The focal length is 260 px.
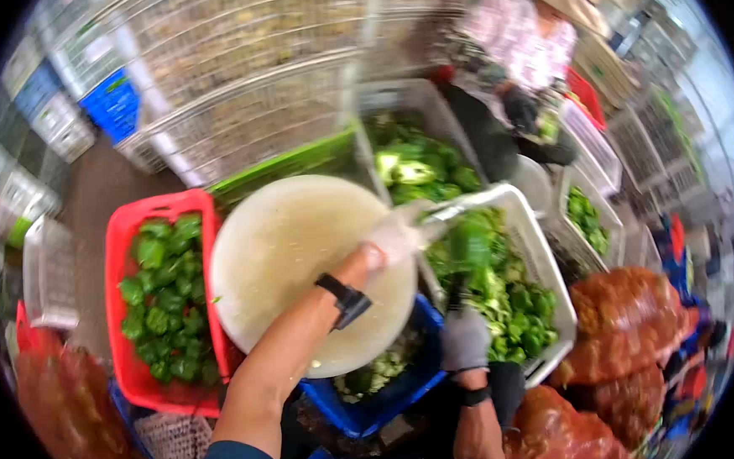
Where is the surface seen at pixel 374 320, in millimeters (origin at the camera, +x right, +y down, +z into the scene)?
(16, 200, 542)

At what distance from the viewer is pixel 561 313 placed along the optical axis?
24.62 inches

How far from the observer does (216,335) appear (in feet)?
1.595

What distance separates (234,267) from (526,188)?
41.66 inches

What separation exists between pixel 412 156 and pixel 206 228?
0.590m

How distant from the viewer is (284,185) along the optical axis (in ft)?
1.991

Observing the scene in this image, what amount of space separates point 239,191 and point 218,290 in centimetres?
32.9

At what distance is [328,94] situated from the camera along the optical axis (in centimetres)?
55.9

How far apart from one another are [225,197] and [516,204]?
0.896m

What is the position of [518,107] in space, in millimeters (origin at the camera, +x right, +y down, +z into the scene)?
(380, -301, 509)

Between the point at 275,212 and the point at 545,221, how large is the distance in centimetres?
95.4

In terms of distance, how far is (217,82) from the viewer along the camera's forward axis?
1.187ft

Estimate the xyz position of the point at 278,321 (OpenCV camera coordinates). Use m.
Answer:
(-0.107, 0.113, 0.287)

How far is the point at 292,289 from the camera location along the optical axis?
0.550m

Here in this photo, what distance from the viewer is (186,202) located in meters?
0.564

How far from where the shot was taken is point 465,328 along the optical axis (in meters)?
0.406

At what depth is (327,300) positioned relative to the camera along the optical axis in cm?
32.3
